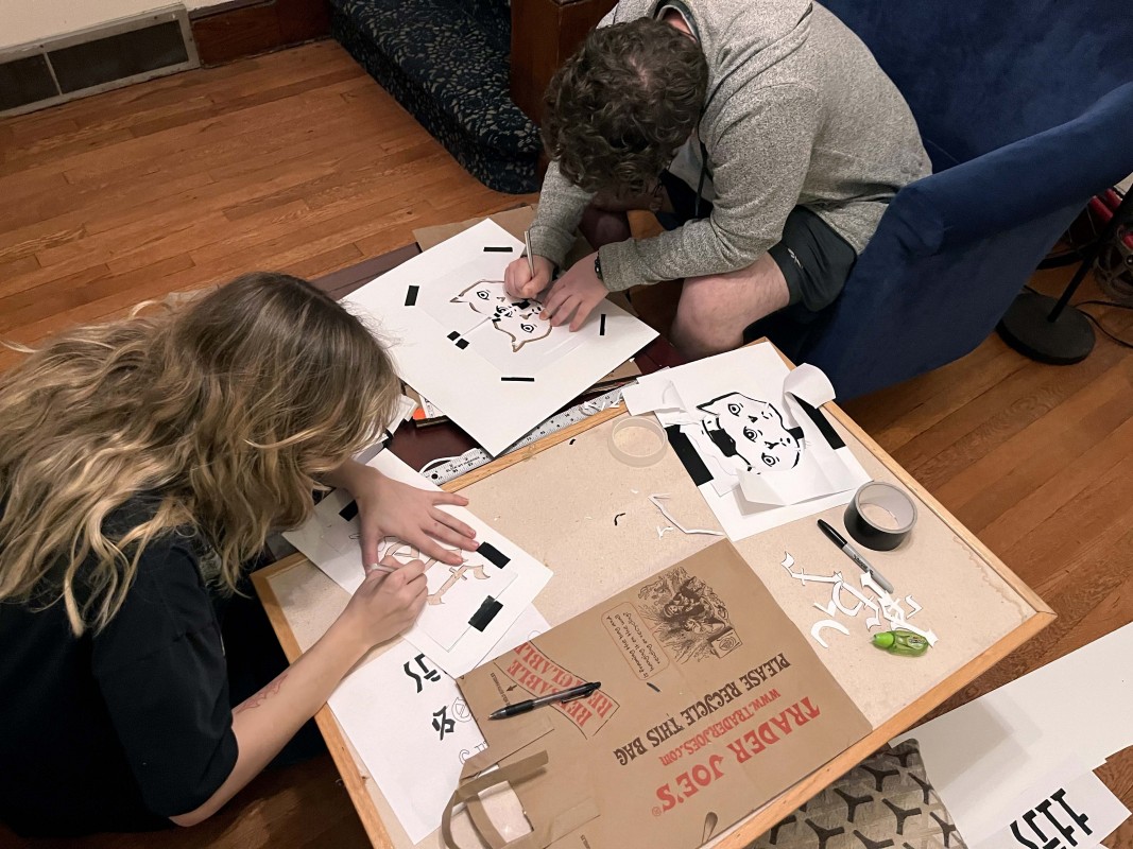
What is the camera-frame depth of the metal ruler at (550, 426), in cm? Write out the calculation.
Edge pixels: (426, 477), (621, 399)
Physical size across the view ≈ 31.2 cm
Apparent size = √((621 − 426)² + (477 − 399)²) = 210 px
Focal length ≈ 820 px
Depth = focal length × physical size / apparent size = 820 × 31.2 / 210 = 121.8 cm
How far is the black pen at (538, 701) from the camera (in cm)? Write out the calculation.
Edge pixels: (488, 718), (600, 686)
Physical size across the view ≈ 12.7 cm
Apparent size = √((600 − 488)² + (718 − 686)²) = 116 px
Depth = focal length × physical size / apparent size = 820 × 12.7 / 116 = 89.8 cm
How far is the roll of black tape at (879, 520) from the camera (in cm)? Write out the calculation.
Edge pixels: (843, 517), (917, 517)
Physical size across the view ≈ 9.7 cm
Apparent size = 917 − 843 = 74 px
Depth = focal length × physical size / apparent size = 820 × 9.7 / 74 = 107.5 cm
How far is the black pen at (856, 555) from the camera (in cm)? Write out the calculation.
Edge pixels: (817, 520), (892, 592)
Physical size across the view ≈ 13.4 cm
Apparent size = √((892 − 817)² + (592 − 520)²) = 104 px
Depth = focal length × physical size / apparent size = 820 × 13.4 / 104 = 105.7 cm
